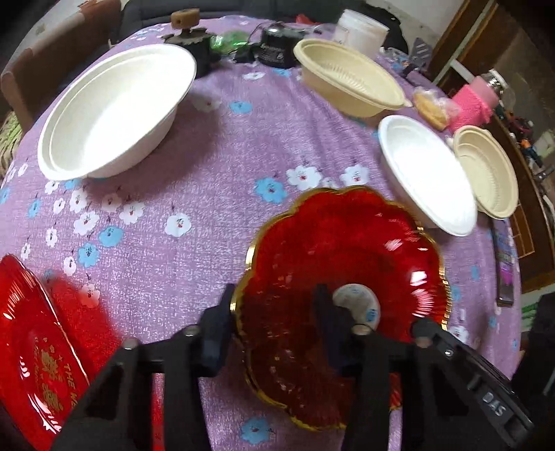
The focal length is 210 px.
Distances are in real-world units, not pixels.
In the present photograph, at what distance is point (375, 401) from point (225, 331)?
6.4 centimetres

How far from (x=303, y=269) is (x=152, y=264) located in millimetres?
97

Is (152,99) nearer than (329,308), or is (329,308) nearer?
(329,308)

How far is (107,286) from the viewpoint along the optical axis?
10.8cm

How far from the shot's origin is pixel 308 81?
18.9 centimetres

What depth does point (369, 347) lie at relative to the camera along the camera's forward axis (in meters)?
0.063

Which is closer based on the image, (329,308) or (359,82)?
(329,308)

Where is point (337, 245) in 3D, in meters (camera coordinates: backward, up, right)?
(-0.135, -0.007, 0.040)

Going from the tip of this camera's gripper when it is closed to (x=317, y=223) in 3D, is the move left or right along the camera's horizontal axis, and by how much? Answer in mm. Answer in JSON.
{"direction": "right", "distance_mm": 25}

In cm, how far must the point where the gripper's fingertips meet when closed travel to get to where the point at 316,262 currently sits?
3.1

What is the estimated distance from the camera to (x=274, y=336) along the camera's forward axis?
106 millimetres

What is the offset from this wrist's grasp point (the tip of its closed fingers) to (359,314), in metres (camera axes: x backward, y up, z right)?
(-0.001, -0.021, 0.058)

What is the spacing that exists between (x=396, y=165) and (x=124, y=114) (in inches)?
9.62

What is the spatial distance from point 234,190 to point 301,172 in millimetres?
55

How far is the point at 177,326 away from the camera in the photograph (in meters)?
0.112

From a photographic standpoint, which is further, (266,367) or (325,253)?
(325,253)

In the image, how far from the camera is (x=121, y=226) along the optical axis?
0.124 m

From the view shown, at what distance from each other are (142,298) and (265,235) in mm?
89

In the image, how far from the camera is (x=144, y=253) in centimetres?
12.3

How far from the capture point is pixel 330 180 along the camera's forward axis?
6.56 inches

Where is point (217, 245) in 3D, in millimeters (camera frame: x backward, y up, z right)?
(-134, -7, -38)

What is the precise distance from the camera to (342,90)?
163 millimetres

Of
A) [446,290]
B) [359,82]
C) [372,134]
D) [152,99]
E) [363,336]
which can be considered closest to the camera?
[363,336]

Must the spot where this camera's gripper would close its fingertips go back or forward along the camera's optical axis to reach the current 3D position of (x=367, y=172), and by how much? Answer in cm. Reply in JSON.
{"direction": "forward", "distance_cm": 4.5}

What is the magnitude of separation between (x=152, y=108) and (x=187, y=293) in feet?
0.510

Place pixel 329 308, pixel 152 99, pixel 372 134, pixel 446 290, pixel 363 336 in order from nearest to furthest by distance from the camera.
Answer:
pixel 363 336 → pixel 329 308 → pixel 446 290 → pixel 152 99 → pixel 372 134

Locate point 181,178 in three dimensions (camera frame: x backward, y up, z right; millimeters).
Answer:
(-145, 41, -71)
